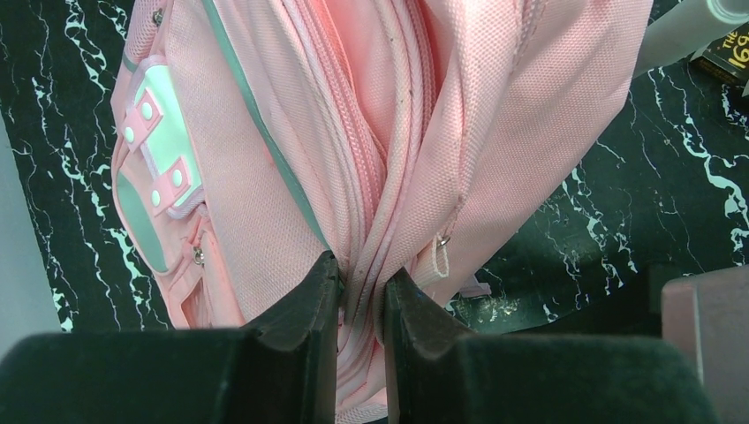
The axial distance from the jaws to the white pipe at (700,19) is 16.5 centimeters.
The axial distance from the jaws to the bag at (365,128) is 2.6 centimeters.
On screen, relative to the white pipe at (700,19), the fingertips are lower.
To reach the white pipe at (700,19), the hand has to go right.
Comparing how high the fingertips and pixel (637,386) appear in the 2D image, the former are higher.
